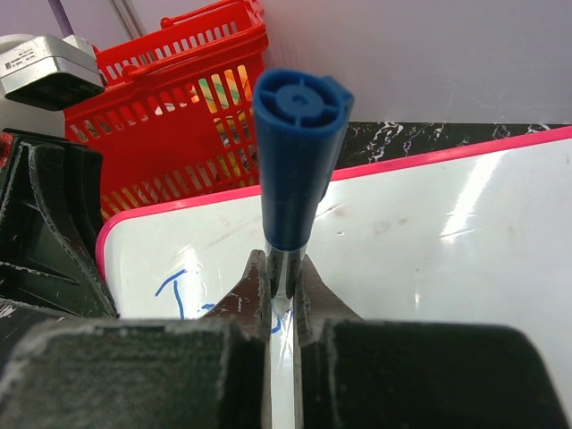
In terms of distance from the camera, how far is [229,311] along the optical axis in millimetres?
86

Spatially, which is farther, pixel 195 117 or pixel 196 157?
pixel 196 157

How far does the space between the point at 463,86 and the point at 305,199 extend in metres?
0.566

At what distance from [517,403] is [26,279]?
0.875ft

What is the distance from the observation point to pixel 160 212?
223mm

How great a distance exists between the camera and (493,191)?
0.176 m

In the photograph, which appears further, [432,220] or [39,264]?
[39,264]

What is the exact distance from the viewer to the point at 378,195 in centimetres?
19.1

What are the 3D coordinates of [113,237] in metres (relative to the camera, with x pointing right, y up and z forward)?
(-0.117, -0.013, 0.230)

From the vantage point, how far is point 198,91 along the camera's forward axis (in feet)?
1.289

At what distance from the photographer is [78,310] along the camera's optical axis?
0.720 feet

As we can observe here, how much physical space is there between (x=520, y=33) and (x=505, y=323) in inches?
17.52

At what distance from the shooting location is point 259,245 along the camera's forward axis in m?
0.204

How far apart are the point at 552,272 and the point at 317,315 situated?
148 millimetres

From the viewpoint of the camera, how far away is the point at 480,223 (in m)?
0.177

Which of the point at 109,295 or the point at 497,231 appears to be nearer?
the point at 497,231

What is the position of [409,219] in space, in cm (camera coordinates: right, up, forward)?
(6.4, -0.1, 18.5)

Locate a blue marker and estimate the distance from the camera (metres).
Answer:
(295, 161), 0.050 metres
